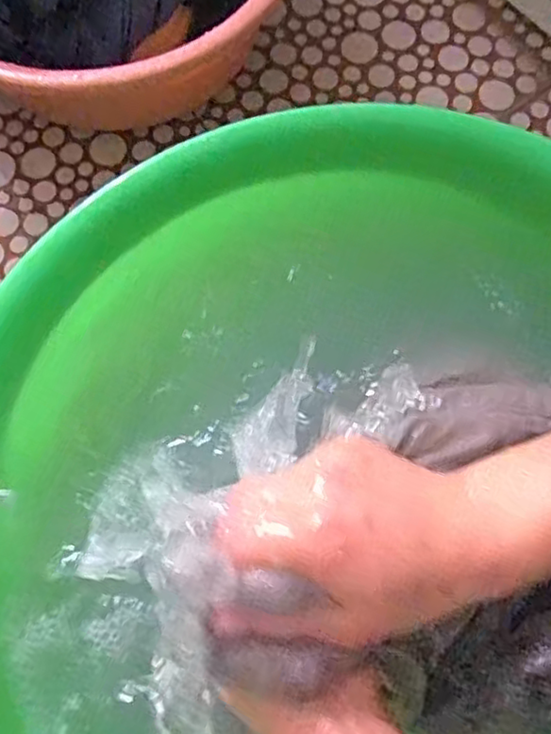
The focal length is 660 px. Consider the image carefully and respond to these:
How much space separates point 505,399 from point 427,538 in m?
0.137

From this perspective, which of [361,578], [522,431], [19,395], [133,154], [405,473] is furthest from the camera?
[133,154]

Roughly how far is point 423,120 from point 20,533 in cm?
34.3

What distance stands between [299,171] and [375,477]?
0.216 meters

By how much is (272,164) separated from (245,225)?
0.138 ft

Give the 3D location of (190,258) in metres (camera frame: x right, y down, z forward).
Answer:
(-0.054, -0.070, 0.412)

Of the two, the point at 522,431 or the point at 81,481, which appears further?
the point at 81,481

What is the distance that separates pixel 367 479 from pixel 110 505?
0.139m

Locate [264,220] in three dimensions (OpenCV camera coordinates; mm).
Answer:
(-7, -96, 421)

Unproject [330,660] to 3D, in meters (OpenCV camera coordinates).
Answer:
(0.023, 0.122, 0.284)

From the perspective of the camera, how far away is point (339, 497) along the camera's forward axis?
0.276 metres

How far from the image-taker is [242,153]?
0.398 meters

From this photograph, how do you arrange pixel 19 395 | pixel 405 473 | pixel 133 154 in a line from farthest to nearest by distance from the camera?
pixel 133 154 → pixel 19 395 → pixel 405 473

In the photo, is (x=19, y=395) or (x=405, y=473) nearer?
(x=405, y=473)

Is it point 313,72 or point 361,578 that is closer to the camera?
point 361,578

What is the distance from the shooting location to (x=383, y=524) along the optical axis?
269 mm

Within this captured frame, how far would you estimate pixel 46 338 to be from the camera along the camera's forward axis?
1.280ft

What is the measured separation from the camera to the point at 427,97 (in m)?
0.608

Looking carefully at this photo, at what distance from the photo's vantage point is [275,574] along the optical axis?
0.886ft

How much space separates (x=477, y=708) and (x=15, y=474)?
0.940 ft

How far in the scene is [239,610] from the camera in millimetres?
276

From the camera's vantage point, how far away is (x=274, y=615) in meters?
0.277

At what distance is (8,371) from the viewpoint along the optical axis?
38.0 cm
